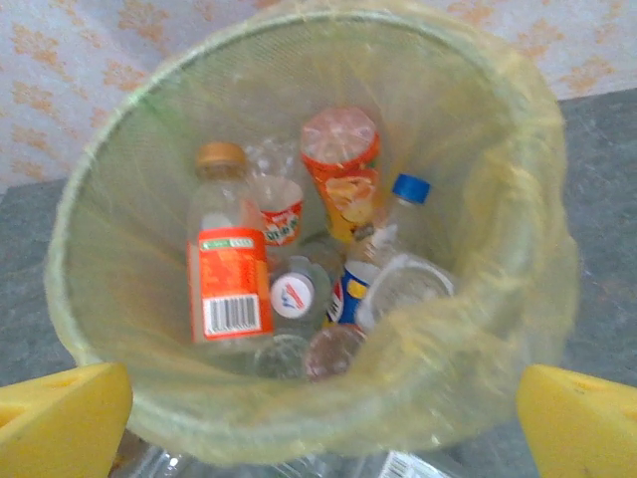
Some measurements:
Prompt: Tell me the distance between the camera and the blue-capped bottle at (387,244). [inches] Format: JSON
Response: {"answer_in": 13.4}

Prompt: 25in: is the orange-labelled bottle at (230,274) farther than that from the camera? Format: JSON
Response: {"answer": false}

Prompt: From the viewpoint of this shot, is pixel (245,24) under 7.3in away? Format: JSON
Response: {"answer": false}

Prompt: Checking: how far is pixel (21,190) from my camera right now? [inches] Format: JSON
Response: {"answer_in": 27.1}

Prompt: Does pixel (383,439) lie beyond 4in of the camera? Format: JSON
Response: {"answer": true}

Prompt: In terms of depth, which comes first from the camera: pixel (565,111) or pixel (184,439)? Format: JSON
Response: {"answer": "pixel (184,439)"}

